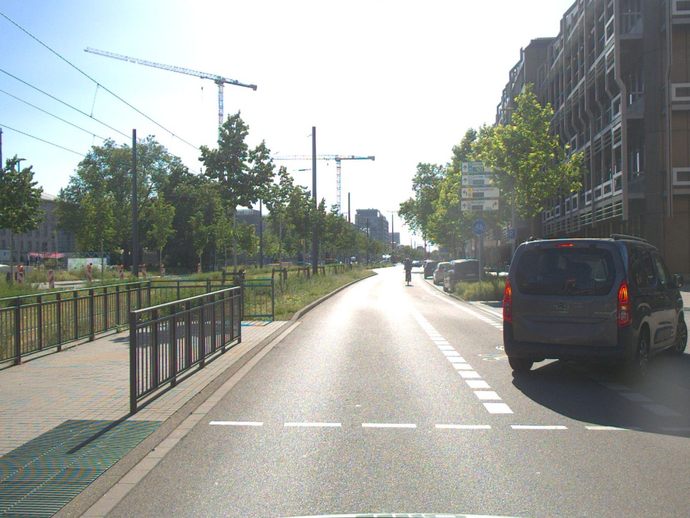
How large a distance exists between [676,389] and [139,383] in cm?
653

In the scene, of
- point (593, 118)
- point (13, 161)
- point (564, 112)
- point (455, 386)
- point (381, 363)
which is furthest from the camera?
point (564, 112)

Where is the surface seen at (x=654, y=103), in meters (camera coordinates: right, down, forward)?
(16.05, -7.69, 35.47)

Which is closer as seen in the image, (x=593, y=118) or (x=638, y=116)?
(x=638, y=116)

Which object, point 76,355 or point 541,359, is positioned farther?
point 76,355

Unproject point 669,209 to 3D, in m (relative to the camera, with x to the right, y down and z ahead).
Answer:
(16.18, -2.37, 34.03)

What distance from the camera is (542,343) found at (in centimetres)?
876

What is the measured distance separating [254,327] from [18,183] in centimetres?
1888

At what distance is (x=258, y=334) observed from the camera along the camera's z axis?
13.6 metres

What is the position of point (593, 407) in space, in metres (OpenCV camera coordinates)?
(2.62, 1.49, 7.25)

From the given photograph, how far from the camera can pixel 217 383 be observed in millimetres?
8437

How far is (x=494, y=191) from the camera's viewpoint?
3211 cm

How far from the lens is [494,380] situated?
8704mm

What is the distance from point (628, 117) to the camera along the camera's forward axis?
119ft

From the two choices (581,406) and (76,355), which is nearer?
(581,406)

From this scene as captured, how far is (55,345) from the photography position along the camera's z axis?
11.6 m

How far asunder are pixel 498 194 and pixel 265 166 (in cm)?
1517

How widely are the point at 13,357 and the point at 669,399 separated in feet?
31.6

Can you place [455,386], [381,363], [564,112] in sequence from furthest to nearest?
[564,112] > [381,363] > [455,386]

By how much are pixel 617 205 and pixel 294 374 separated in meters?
33.7

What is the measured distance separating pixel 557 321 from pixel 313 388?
3178 millimetres

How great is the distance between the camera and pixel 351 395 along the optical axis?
783cm

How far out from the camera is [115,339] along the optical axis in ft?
44.1
